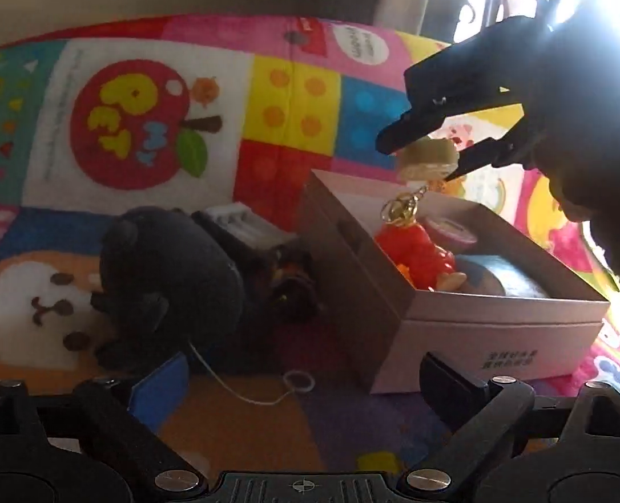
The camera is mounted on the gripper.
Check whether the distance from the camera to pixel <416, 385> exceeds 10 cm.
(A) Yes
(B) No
A
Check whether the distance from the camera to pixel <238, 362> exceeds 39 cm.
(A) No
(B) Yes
A
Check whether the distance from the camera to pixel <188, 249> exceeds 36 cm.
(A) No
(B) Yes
A
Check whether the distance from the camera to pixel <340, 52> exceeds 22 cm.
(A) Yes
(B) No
A
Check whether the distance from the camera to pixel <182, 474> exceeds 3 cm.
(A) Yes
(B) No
A
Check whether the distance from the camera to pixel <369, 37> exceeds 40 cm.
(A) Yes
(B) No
A
